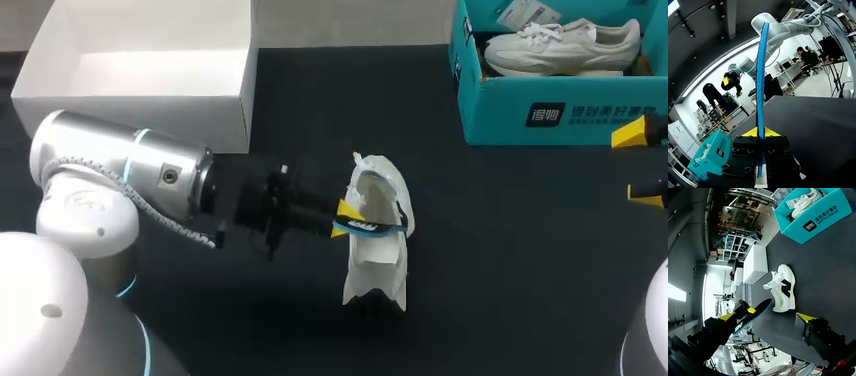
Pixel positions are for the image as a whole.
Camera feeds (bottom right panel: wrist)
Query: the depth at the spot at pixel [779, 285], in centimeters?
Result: 42.9 centimeters
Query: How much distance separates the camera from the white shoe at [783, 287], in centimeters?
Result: 42.7 centimeters
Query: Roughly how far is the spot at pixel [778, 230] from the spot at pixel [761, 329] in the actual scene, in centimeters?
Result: 236.0 centimeters
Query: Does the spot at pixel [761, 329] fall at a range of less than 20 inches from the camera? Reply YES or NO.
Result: NO
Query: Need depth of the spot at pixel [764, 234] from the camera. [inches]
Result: 112.6 inches
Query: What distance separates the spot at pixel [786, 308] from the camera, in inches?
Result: 16.0 inches
